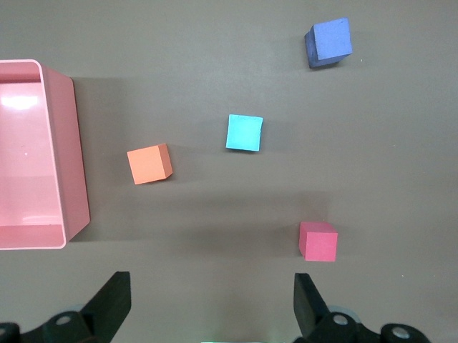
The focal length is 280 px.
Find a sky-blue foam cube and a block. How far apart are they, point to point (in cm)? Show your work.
Sky-blue foam cube: at (244, 128), depth ≈ 49.6 cm
Block: at (328, 39), depth ≈ 46.4 cm
Offset in the image plane ≈ 20.2 cm
Depth offset = 49.6 - 46.4 = 3.2 cm
Straight-line distance = √(offset in the image plane² + depth offset²) = √(20.2² + 3.2²) = 20.5 cm
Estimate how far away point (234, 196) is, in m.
0.573
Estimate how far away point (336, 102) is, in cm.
53.7
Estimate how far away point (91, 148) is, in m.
0.560
